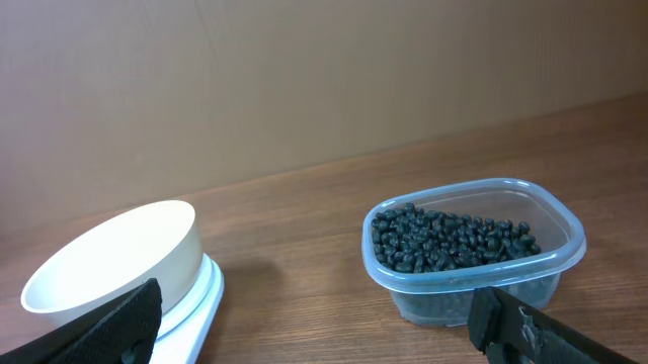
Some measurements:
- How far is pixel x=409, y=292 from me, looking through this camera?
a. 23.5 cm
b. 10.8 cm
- a
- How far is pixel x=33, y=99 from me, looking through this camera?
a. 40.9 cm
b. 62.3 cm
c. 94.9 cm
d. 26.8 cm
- b
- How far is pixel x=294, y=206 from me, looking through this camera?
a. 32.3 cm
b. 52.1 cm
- b
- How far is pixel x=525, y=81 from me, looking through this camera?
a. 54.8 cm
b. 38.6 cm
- a
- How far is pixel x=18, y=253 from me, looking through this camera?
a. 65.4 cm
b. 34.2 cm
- a
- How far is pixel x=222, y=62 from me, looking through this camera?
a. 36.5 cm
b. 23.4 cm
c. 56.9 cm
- c
